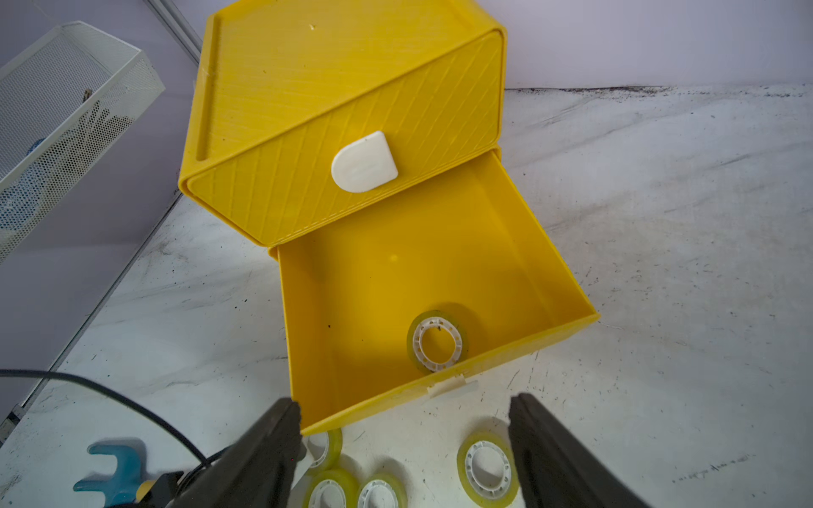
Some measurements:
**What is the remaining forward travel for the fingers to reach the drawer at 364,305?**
~5.5 in.

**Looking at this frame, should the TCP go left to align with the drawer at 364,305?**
Yes.

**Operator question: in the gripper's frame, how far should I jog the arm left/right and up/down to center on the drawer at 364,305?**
1.3 in to the left and 2.6 in down.

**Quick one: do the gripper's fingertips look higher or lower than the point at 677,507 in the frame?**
Higher.

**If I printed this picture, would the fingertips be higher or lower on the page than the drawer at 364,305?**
Lower.

